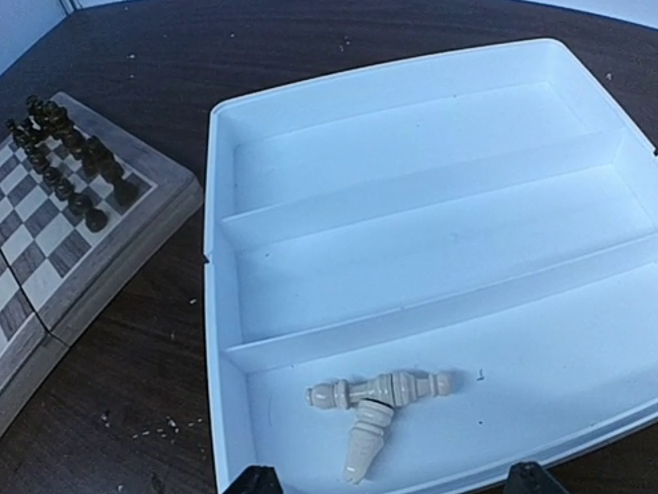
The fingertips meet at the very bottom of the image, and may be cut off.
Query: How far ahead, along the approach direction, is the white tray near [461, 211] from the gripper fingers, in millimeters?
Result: It's 195 mm.
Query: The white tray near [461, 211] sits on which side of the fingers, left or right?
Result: Right, as far as I can tell.
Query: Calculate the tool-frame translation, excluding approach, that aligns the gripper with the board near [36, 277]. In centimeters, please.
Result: Move 24.2 cm left and 3.0 cm down.
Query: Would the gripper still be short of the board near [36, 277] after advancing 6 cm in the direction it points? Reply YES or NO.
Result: YES
